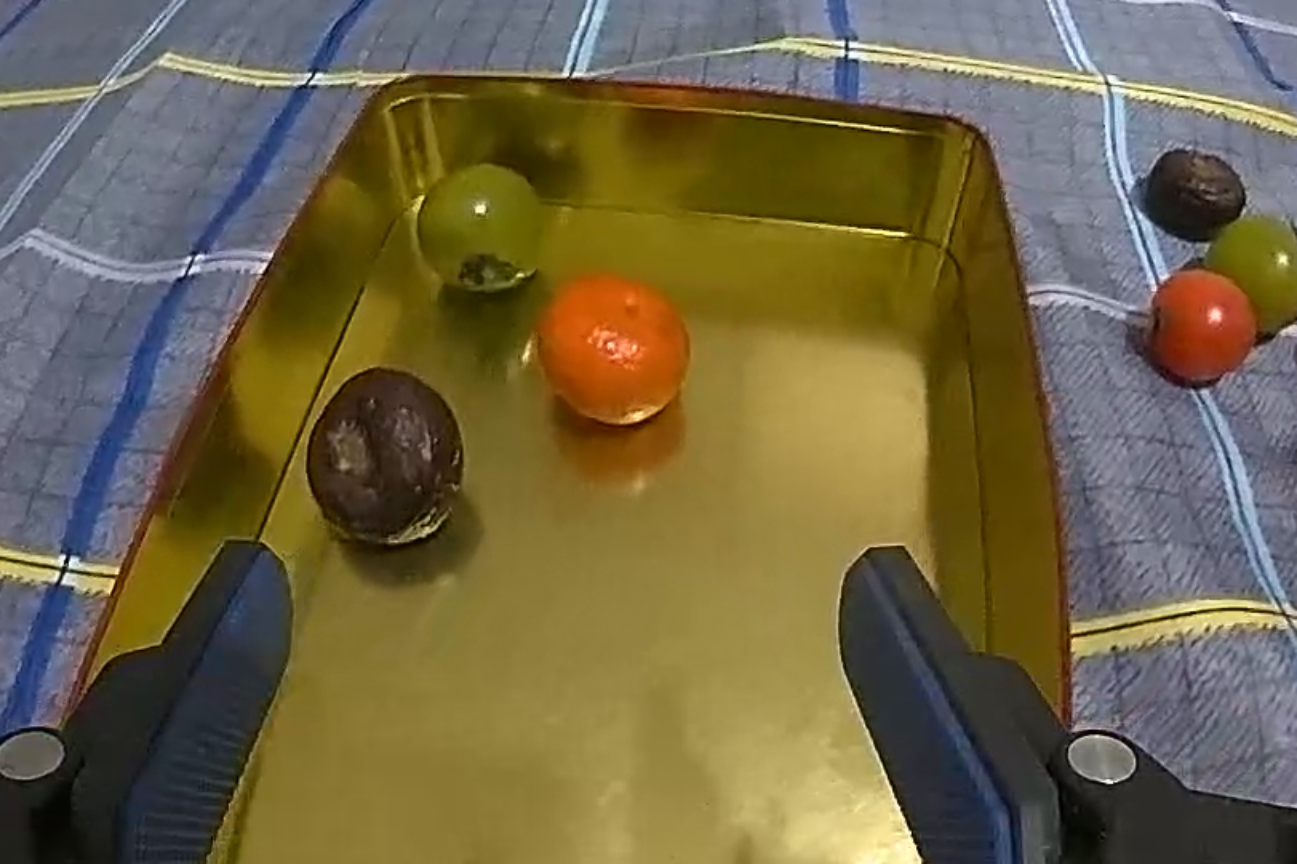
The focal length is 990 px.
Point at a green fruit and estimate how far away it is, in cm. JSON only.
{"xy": [480, 223], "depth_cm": 26.5}
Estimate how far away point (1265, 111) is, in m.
0.322
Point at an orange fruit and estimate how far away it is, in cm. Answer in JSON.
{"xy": [614, 346], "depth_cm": 23.5}
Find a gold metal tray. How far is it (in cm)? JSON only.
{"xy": [560, 800], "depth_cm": 18.6}
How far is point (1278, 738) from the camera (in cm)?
16.4
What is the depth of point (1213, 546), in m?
0.206
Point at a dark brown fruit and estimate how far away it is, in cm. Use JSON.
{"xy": [383, 447], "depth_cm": 21.8}
